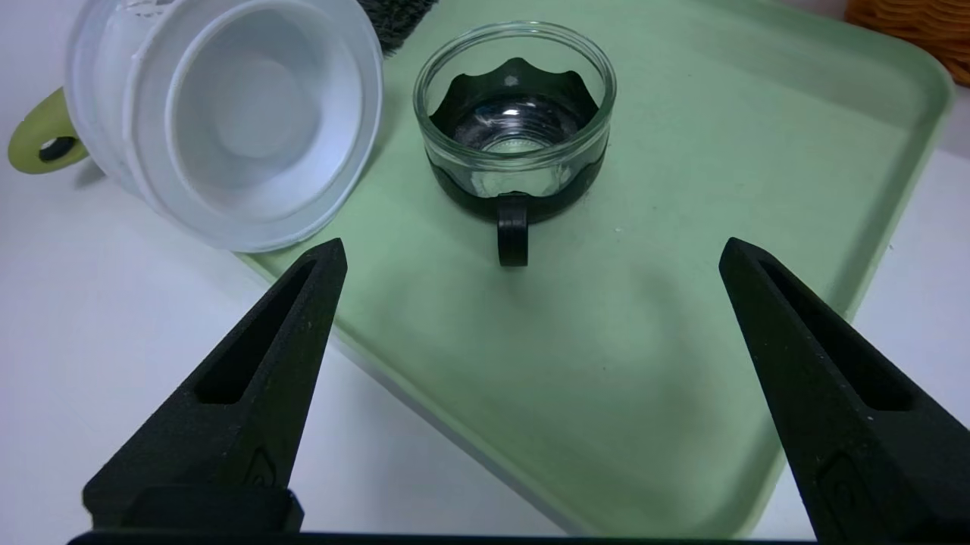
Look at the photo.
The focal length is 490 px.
Q1. Does the cup near (x=517, y=82) fit in 0.1 meters of space side to side?
A1. yes

Q2. Which is at a greater distance from the camera, the basket or the green tray?
A2. the basket

Q3. Estimate the distance from the camera to the cup near (x=517, y=82). A rough figure will do.
A3. 0.22 meters

